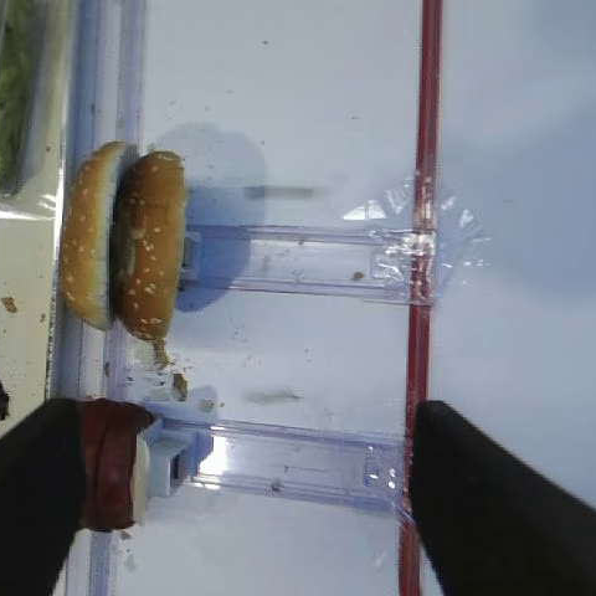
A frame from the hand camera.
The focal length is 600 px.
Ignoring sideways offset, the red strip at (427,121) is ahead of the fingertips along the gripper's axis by 225 mm.
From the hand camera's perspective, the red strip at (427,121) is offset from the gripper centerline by 34 mm up.
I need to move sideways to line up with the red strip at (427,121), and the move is 95 mm right.
